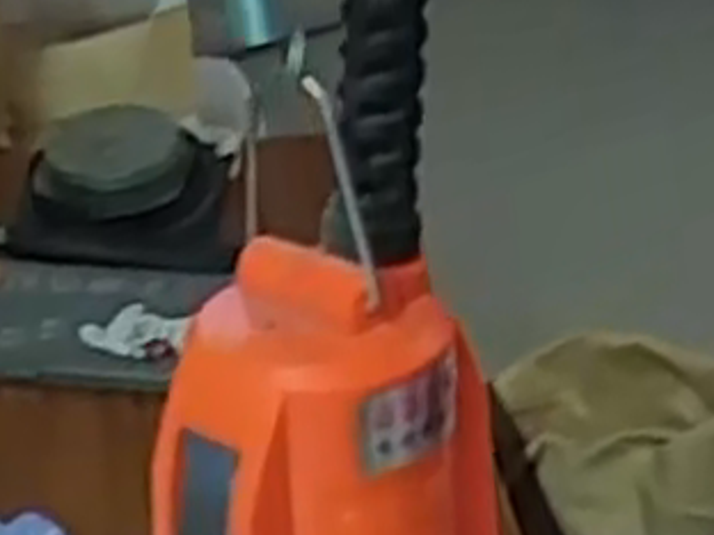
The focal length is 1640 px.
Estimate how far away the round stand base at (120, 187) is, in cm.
76.8
